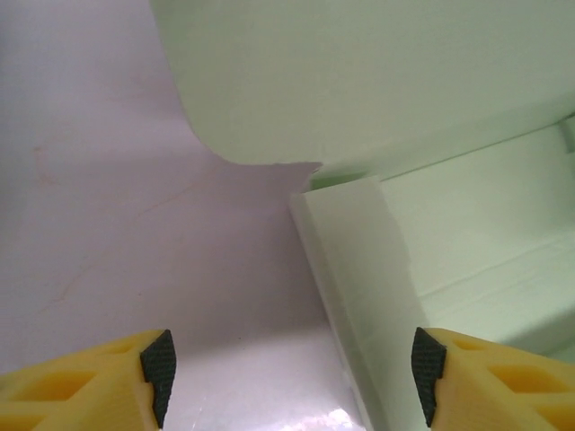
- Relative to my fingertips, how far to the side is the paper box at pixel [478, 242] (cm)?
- right: 8.7cm
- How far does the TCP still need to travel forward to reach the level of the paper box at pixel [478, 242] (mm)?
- approximately 73mm
